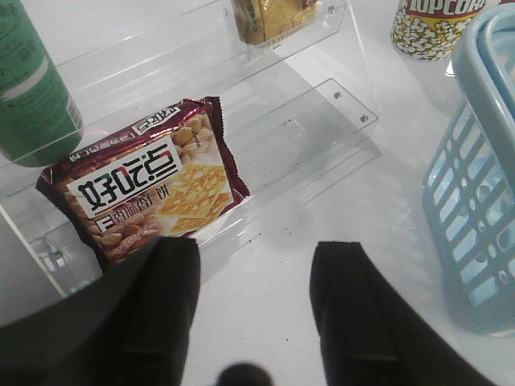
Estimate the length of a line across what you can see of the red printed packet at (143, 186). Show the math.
Physical span ≈ 13.4 cm
Edge pixels: (72, 222), (226, 146)
Span in pixels = √((226 - 72)² + (222 - 146)²) = 172 px
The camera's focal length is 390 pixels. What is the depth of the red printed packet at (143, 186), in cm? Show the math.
Distance = focal length × physical span / span in pixels = 390 × 13.4 / 172 = 30.4 cm
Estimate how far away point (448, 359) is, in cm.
7.1
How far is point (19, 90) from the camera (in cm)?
25.0
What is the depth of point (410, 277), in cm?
37.0
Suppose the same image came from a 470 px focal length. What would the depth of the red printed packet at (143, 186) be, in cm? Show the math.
Distance = focal length × physical span / span in pixels = 470 × 13.4 / 172 = 36.6 cm
